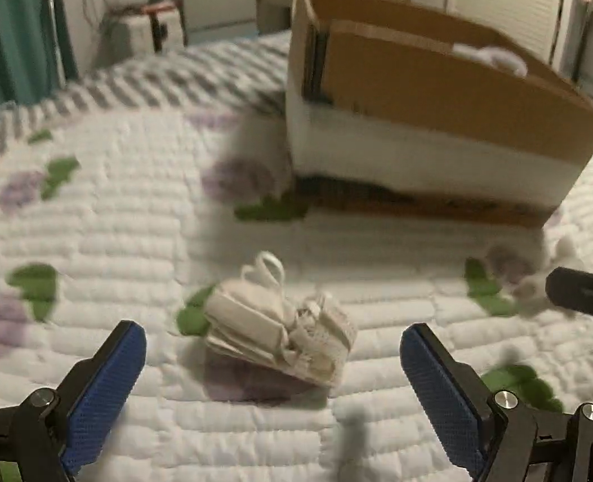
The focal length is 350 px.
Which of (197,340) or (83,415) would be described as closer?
(83,415)

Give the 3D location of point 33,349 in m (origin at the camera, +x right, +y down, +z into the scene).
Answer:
(-0.121, 0.053, 0.122)

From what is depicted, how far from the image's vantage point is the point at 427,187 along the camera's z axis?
7.52 inches

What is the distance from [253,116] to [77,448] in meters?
0.26

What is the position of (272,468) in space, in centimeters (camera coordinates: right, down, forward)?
(-0.7, 8.6, 11.1)

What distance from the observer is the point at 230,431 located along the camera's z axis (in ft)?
0.39

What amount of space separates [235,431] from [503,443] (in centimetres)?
9.8

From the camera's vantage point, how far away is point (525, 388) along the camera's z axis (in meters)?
0.13

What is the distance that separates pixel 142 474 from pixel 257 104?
275 mm

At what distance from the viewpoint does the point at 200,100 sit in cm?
27.1

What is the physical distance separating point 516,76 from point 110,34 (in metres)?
1.80

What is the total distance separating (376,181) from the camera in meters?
0.19

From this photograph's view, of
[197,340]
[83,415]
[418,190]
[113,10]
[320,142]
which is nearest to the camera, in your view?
[83,415]

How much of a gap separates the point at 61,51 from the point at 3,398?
6.234 feet

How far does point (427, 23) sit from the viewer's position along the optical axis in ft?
0.88

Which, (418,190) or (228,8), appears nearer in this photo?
(418,190)

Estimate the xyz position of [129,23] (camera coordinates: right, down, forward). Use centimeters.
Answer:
(-68.6, -91.4, 112.7)

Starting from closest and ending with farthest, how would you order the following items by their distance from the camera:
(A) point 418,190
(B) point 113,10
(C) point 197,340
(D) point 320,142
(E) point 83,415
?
(E) point 83,415 < (C) point 197,340 < (D) point 320,142 < (A) point 418,190 < (B) point 113,10

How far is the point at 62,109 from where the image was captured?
256mm

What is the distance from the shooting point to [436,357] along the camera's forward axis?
9.3cm

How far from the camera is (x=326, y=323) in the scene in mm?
123

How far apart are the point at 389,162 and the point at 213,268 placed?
0.11 metres

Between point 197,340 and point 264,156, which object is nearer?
point 197,340
